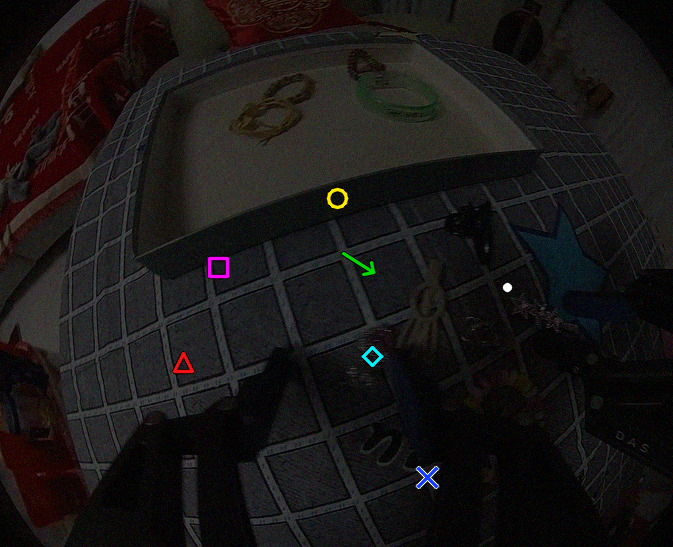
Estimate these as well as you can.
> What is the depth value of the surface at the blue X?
10.7 centimeters
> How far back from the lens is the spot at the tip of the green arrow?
14.1 centimeters
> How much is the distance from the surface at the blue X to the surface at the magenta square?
16.9 centimeters
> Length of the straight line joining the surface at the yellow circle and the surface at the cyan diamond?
8.3 centimeters
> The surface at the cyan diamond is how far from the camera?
12.8 centimeters
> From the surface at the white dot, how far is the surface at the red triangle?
20.1 centimeters
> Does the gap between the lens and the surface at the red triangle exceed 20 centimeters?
no
